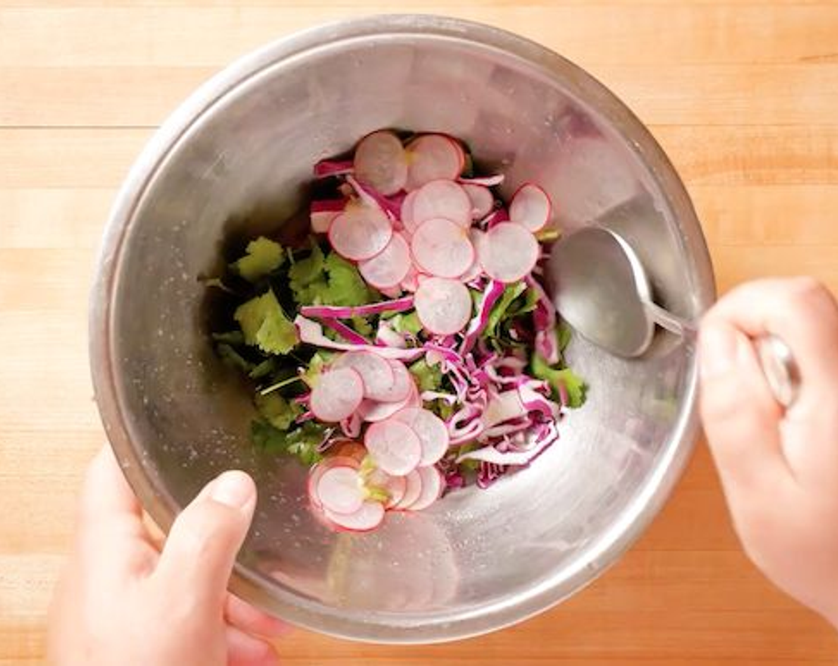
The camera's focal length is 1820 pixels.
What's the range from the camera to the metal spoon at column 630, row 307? 782 millimeters
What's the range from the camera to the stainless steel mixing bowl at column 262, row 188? 789 millimeters
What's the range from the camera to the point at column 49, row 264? 839 millimeters
